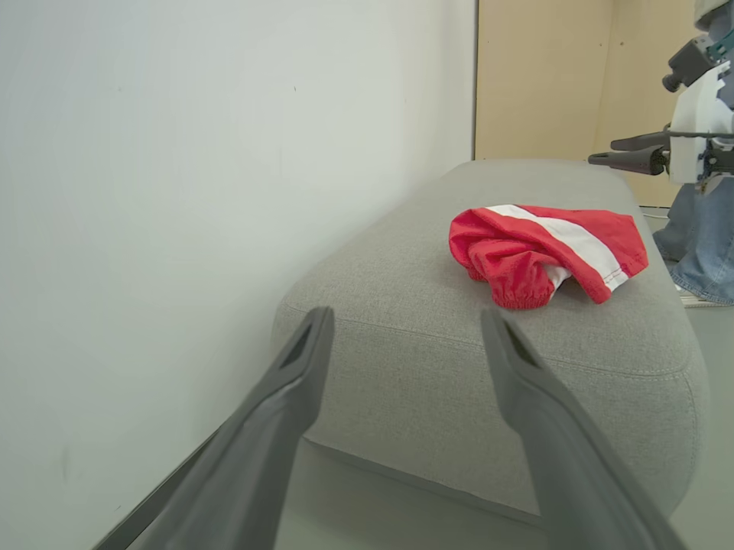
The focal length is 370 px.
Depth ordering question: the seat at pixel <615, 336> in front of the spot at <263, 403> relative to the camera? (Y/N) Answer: N
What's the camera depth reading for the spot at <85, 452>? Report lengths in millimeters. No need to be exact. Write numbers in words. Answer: Five hundred fifty-nine millimetres
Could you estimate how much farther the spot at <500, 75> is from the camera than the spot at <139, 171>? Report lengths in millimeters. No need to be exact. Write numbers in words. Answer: One thousand sixty-four millimetres
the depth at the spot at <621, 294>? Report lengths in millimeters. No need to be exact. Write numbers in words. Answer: Four hundred twenty-seven millimetres
